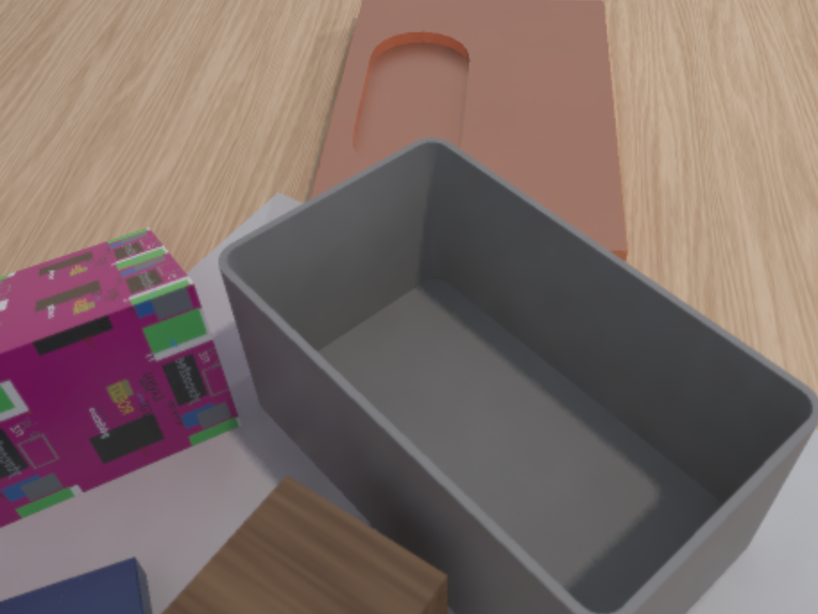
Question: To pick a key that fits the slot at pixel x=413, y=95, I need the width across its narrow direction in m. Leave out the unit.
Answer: 0.049

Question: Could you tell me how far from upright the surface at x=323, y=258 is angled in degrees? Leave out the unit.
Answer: 0

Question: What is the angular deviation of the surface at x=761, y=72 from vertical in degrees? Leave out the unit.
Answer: 90

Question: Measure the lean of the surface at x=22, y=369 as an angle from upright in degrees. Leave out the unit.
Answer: 0

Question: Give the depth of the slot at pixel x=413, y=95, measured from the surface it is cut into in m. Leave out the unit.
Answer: 0.006

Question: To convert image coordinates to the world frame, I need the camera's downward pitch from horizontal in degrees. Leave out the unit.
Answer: 48

